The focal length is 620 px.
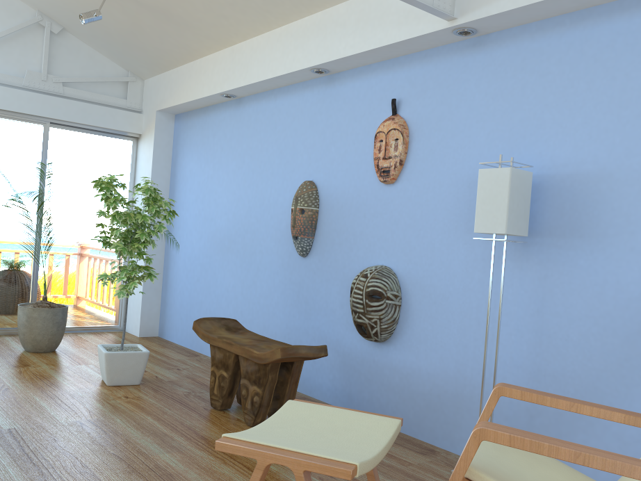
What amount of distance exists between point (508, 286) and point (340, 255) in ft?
4.18

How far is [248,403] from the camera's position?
11.2ft

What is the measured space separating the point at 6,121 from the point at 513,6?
4.51 m

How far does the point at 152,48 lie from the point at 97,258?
6.92 ft

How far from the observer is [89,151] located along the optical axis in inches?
236

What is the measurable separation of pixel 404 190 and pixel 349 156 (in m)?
0.56

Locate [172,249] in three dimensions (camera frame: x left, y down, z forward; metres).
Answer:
(1.44, 0.09, 5.95)

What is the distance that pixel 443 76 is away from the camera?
3452mm

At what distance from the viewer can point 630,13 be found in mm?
2669

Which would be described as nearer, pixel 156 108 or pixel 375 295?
pixel 375 295

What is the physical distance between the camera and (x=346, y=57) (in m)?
3.82

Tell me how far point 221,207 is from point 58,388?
79.9 inches

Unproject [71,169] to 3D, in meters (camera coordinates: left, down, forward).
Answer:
(2.39, -0.68, 5.89)

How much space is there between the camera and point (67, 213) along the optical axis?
19.3 ft

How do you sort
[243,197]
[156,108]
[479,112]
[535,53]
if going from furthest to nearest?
[156,108] → [243,197] → [479,112] → [535,53]

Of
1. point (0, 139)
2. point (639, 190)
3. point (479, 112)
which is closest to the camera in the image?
point (639, 190)

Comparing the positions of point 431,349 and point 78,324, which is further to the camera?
point 78,324

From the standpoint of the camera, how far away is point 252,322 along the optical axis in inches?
188

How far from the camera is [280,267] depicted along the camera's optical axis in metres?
4.54

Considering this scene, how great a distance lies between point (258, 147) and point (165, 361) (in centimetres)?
187

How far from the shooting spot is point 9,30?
5.42 meters

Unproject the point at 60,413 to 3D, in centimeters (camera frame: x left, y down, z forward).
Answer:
(143, 95, 337)

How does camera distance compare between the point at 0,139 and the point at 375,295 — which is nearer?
the point at 375,295
